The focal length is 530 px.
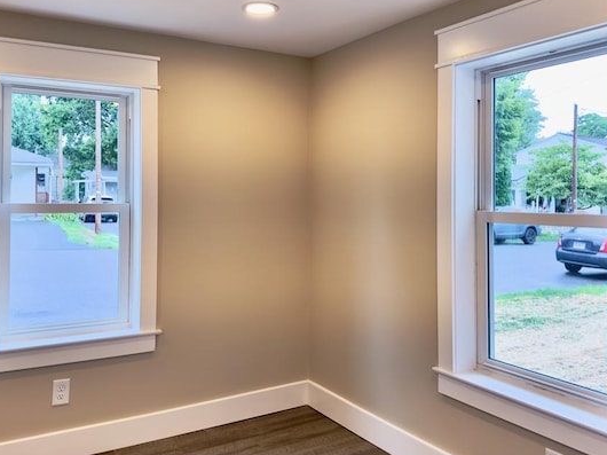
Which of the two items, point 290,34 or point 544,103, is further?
point 290,34

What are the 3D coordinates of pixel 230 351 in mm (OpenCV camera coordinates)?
(-442, 752, 3207)

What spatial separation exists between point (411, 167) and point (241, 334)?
1.44m

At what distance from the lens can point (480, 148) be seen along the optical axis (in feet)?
8.14

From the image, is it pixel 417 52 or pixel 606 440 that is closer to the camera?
pixel 606 440

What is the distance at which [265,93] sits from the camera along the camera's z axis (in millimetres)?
3304

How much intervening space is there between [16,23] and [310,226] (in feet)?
6.38

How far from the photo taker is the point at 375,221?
115 inches

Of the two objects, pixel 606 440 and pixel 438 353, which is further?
pixel 438 353

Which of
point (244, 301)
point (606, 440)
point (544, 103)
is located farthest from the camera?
point (244, 301)

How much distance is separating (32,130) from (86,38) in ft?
1.80

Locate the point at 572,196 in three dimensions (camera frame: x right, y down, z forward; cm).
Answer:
(107, -12, 211)

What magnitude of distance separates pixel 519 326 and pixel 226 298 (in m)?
1.65

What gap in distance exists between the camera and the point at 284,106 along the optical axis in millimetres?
3380

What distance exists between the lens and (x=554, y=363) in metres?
2.19

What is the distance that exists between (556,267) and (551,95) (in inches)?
27.7

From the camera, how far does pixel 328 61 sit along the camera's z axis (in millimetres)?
3301

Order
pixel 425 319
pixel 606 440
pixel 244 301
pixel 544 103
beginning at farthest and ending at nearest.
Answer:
1. pixel 244 301
2. pixel 425 319
3. pixel 544 103
4. pixel 606 440

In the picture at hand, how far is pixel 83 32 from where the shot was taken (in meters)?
2.76

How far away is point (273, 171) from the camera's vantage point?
3337 mm

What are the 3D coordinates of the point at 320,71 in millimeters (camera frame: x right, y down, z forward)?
(105, -981, 3384)

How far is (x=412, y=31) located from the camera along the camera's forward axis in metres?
2.68

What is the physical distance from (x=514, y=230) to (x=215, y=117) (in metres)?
1.77
